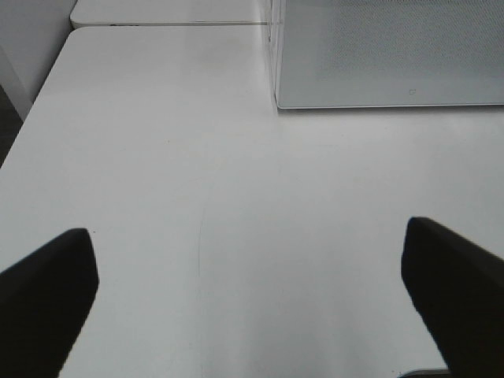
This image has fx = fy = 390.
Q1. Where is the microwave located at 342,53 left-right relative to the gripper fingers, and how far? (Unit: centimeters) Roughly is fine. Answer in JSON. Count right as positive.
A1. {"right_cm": 12}

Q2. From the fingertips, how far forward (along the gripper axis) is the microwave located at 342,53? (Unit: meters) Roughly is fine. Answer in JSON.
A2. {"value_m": 0.38}

